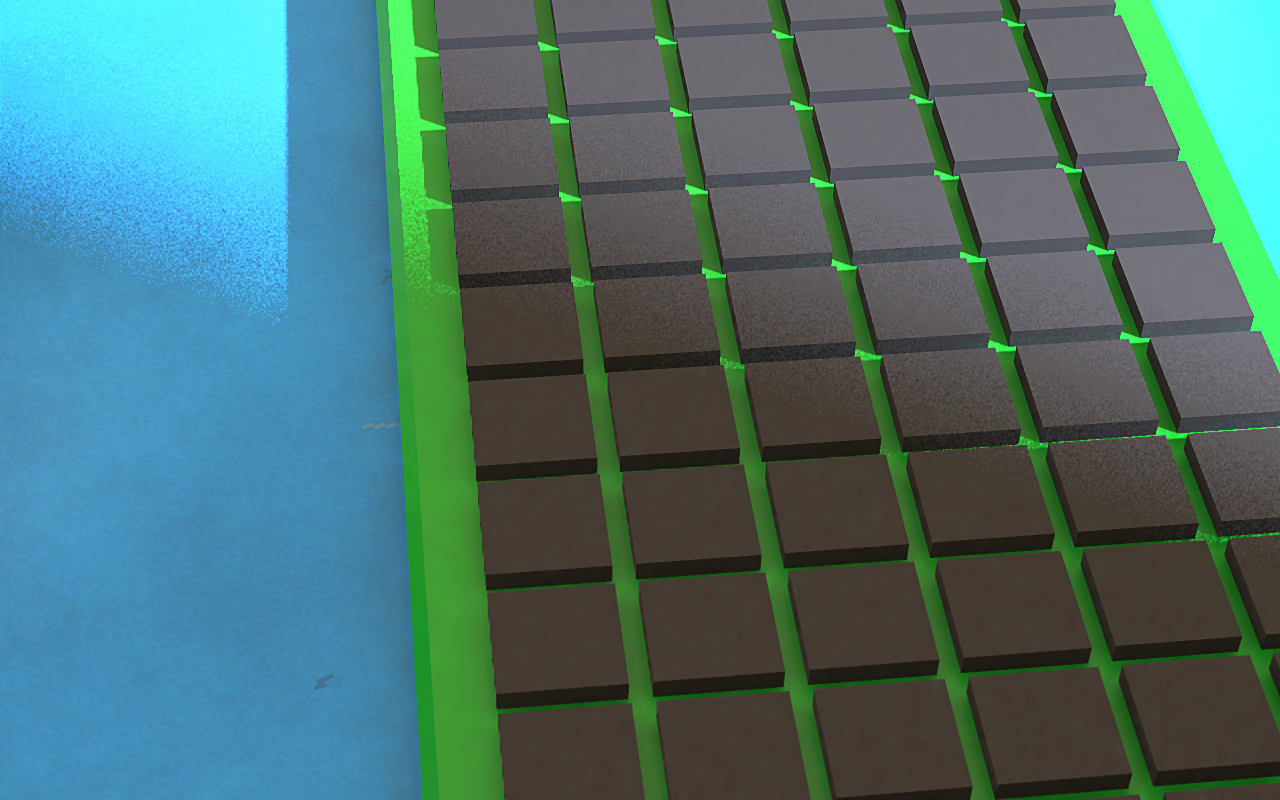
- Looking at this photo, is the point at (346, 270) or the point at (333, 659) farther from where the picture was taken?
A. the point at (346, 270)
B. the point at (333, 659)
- A. the point at (346, 270)
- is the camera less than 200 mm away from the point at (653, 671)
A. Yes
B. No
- B. No
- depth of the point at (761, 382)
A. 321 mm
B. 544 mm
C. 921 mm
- A. 321 mm
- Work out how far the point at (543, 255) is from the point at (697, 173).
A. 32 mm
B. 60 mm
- A. 32 mm
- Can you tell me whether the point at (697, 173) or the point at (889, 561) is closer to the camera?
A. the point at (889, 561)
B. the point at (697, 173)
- A. the point at (889, 561)
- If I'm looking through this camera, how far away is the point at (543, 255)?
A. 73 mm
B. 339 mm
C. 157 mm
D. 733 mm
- B. 339 mm
